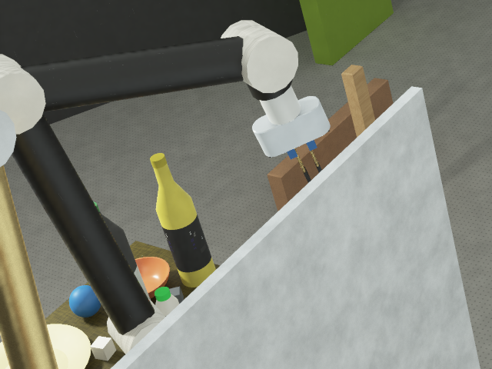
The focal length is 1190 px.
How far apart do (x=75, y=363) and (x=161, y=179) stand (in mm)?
399

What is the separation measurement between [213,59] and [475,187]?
1.96 m

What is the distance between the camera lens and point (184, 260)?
2441mm

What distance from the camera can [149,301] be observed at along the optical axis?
2184 millimetres

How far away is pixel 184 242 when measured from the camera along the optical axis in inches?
95.07

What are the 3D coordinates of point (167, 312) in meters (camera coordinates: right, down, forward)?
(-0.151, 0.248, 2.308)

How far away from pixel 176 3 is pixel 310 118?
9.214 ft

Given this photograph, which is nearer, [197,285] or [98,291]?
[98,291]

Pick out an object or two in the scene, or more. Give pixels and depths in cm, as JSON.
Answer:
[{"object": "cube", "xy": [103, 348], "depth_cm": 233.1}]

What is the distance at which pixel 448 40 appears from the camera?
4666 mm

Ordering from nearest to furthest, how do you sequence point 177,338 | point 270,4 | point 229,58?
1. point 177,338
2. point 229,58
3. point 270,4

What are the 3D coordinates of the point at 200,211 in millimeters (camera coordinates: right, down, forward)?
(-157, 91, 4096)

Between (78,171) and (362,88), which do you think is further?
(78,171)

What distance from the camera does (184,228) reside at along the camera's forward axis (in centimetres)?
239.9

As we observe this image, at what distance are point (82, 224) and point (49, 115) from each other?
299.2 cm

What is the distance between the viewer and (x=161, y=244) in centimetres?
398.5

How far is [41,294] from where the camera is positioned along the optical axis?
392.2cm

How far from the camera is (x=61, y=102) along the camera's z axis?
191.9 cm
